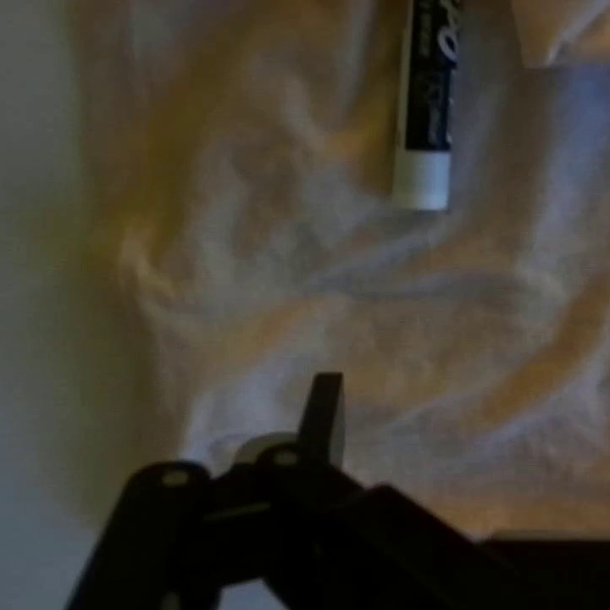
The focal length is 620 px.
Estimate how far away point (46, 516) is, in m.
0.278
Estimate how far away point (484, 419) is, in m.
0.241
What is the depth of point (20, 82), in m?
0.217
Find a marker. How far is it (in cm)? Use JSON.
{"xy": [427, 102], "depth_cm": 19.9}
